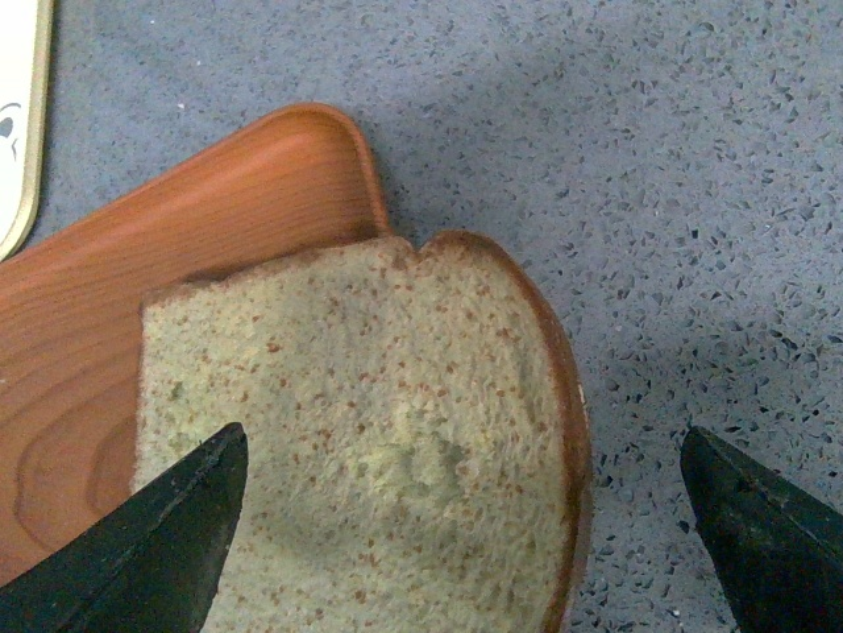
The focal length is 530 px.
1. do i go right to grab the slice seen at x=399, y=383? (Y/N)
N
2. Left or right: which way must the jaws travel to line up with the wooden tray seen at x=287, y=185?
Left, no doubt.
3. In the tool frame, what's the up-or-down component of the offset to the wooden tray seen at x=287, y=185 from the tool axis? Use cm.
That's 1.7 centimeters up, gripper frame.
4. Along the tool's pointing axis, how far past the tip is the slice seen at x=399, y=383? Use cm.
Approximately 2.3 centimeters.
5. Approach-axis distance from fingertips to the wooden tray seen at x=287, y=185, please. Use cm.
Approx. 11.6 centimeters.
